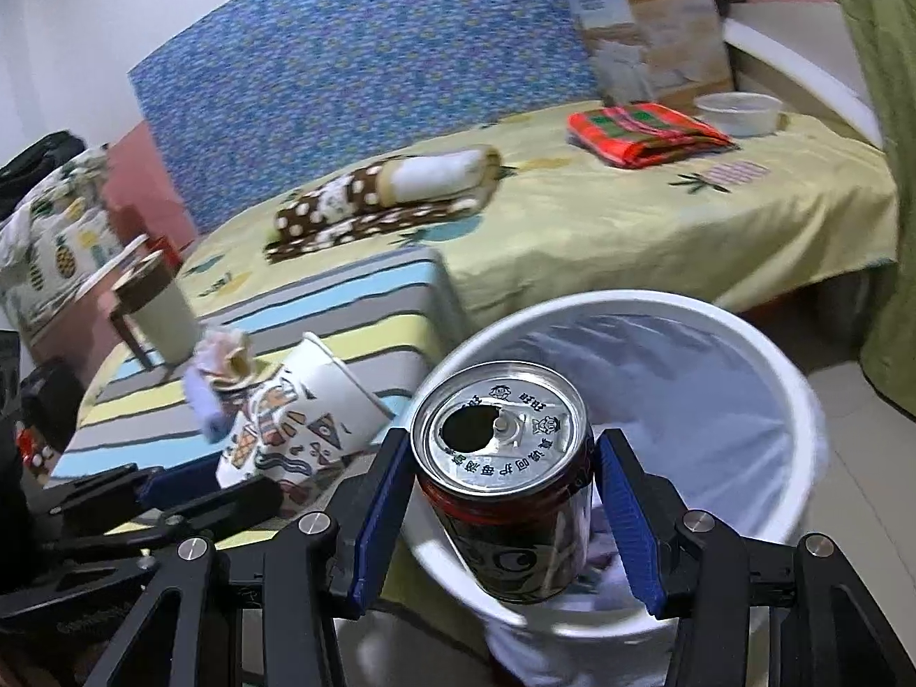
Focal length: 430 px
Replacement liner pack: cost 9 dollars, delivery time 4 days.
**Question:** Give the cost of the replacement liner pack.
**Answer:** 9 dollars

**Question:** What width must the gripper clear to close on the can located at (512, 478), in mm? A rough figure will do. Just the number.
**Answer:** 45

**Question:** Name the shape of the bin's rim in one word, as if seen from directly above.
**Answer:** Round

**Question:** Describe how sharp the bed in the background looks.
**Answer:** The bed in the background looks slightly soft and blurry.

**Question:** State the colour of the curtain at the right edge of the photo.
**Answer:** The curtain is green.

